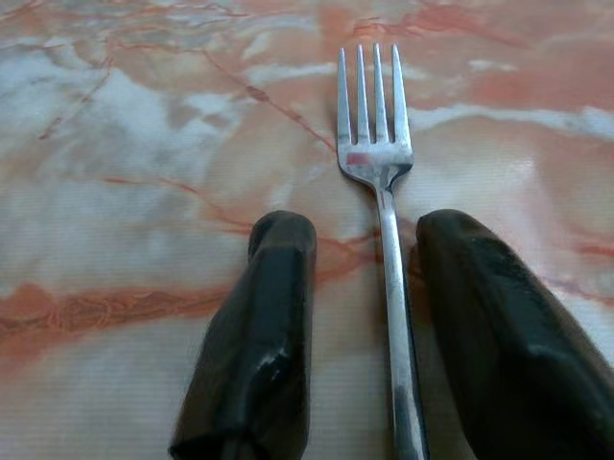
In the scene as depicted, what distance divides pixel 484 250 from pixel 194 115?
0.358 feet

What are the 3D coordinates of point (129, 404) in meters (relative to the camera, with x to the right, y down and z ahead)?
(-0.039, 0.039, 0.086)

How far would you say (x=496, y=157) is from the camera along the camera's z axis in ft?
0.392

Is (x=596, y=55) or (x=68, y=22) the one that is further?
(x=68, y=22)

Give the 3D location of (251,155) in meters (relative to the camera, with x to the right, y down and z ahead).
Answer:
(-0.018, -0.023, 0.128)

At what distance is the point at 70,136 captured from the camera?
0.141 meters

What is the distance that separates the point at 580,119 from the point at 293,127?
0.307 ft

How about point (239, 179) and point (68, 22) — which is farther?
point (68, 22)

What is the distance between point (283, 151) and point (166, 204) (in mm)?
40

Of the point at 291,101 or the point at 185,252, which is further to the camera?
the point at 291,101

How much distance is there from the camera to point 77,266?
0.354 feet

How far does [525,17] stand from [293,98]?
0.107 m

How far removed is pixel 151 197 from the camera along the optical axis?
121 millimetres

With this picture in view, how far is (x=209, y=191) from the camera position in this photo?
121mm

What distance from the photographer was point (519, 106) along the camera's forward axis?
0.132m

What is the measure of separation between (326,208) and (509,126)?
0.222 feet

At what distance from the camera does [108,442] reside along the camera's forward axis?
0.268ft

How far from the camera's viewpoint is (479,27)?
0.163 metres

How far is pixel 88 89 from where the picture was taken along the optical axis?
0.157 metres

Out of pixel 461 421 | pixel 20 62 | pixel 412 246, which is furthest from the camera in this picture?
pixel 20 62

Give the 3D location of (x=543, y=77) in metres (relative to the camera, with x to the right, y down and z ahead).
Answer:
(0.085, -0.054, 0.140)

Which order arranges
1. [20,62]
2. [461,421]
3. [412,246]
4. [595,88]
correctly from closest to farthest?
[461,421] < [412,246] < [595,88] < [20,62]

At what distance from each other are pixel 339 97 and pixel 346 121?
0.013m
